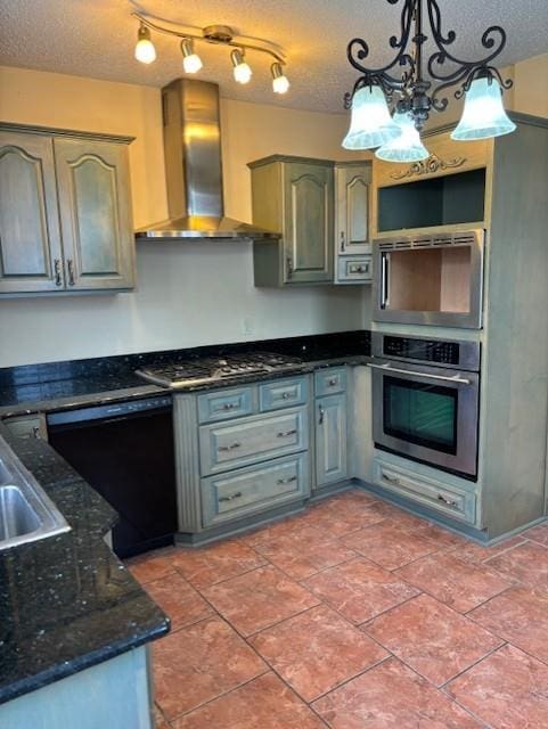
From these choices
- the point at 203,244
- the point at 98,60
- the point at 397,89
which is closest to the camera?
the point at 397,89

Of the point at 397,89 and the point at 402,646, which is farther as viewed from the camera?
the point at 402,646

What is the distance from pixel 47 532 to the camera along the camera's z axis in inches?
51.2

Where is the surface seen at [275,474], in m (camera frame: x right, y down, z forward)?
(0.01, 0.65, 3.25)

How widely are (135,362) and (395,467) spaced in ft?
5.68

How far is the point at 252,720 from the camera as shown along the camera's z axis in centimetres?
186

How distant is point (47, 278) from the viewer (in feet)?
8.96

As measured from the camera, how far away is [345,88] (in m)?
3.38

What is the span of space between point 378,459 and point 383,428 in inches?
8.6

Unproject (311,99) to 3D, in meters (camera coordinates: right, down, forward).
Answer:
(0.25, -1.73, 3.59)

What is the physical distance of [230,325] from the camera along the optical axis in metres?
3.71

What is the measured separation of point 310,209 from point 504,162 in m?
1.25

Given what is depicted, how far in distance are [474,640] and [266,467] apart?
4.61 feet

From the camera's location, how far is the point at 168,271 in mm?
3422

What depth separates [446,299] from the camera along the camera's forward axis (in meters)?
3.38

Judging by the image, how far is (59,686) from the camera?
898mm

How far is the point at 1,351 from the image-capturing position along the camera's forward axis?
296cm

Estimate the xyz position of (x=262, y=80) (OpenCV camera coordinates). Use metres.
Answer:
(-0.07, -1.65, 3.19)

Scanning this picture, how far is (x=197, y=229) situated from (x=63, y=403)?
1.18m

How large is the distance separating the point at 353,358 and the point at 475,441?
3.21 feet

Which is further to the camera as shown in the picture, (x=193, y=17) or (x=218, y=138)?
(x=218, y=138)

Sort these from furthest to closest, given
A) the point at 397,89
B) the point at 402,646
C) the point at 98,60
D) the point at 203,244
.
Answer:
the point at 203,244 > the point at 98,60 > the point at 402,646 > the point at 397,89
